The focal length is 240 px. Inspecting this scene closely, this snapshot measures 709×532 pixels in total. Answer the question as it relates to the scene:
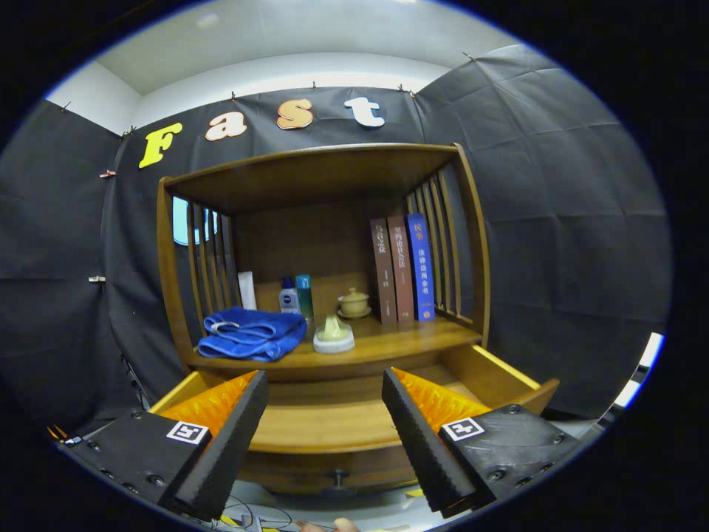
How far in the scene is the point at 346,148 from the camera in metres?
0.35

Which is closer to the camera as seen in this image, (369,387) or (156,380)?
(369,387)

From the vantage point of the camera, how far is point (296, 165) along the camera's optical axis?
1.254 feet

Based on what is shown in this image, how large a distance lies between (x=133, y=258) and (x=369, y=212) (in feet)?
3.79

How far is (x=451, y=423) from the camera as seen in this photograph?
0.07 meters

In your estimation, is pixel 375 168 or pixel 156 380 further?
pixel 156 380

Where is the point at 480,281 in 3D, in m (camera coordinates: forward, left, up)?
(0.368, -0.213, -0.028)

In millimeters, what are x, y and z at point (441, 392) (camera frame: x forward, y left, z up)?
(99, -45, -70)

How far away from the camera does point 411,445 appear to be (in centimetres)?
7.1

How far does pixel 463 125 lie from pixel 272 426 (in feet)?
4.79

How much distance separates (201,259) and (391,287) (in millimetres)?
431

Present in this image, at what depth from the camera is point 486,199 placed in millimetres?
905

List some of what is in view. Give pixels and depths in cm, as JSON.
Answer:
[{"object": "wooden pull-out drawer", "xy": [334, 425], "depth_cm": 30.9}, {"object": "folded blue towel", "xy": [250, 334], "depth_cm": 38.7}, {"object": "slatted wooden cabinet", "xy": [320, 177], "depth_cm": 46.5}, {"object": "small cream-coloured dish", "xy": [333, 337], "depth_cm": 39.4}]

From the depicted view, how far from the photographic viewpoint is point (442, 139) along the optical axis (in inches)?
41.72

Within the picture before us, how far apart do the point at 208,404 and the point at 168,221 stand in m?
0.40

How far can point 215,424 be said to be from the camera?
6.6cm

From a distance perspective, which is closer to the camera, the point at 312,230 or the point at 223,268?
the point at 223,268

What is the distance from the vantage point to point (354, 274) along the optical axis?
68.7cm
